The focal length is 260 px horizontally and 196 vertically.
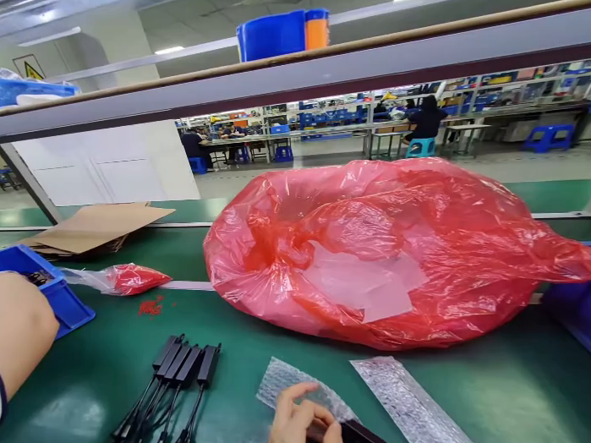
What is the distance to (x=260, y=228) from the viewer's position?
1.469ft

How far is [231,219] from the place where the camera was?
655 mm

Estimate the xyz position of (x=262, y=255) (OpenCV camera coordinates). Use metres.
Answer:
(-0.065, 0.086, 0.494)

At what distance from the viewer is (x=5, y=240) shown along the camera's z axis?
106.8 cm

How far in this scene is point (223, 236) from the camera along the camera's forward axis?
641mm

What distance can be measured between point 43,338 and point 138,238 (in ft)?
3.365

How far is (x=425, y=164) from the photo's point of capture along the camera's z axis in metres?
0.749

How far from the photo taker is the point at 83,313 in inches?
20.70

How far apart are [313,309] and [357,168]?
1.881ft

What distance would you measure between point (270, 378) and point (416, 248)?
1.259 feet

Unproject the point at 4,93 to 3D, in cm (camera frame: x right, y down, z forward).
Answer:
(-67.9, -40.0, 51.6)

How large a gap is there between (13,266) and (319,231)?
853 millimetres

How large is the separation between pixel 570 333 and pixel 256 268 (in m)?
0.548

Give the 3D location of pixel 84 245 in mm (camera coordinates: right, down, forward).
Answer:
(-716, 107, 782)

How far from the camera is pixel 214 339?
0.487m

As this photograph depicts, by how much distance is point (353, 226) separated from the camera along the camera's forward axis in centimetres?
45.8

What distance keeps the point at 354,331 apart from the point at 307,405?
16.3cm

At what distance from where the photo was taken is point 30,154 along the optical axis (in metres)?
2.035
